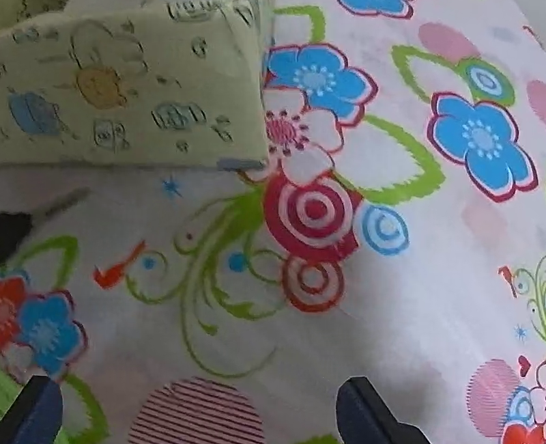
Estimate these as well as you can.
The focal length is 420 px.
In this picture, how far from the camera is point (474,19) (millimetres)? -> 321
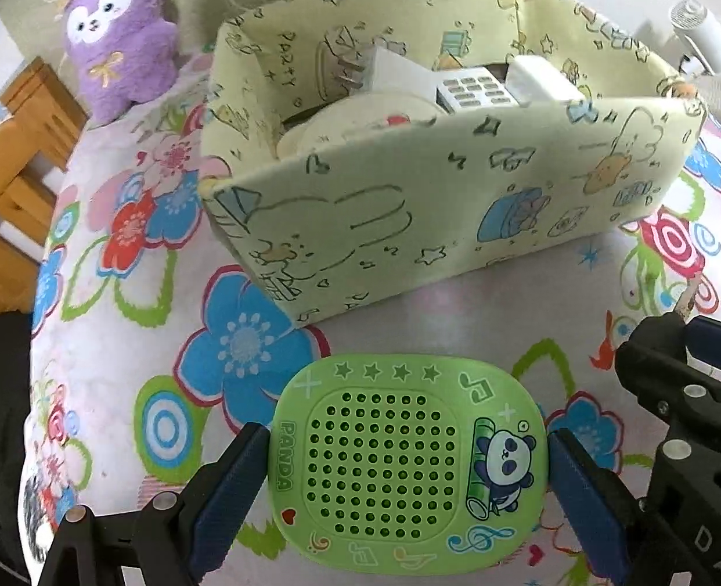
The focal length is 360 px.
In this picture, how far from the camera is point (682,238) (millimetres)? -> 159
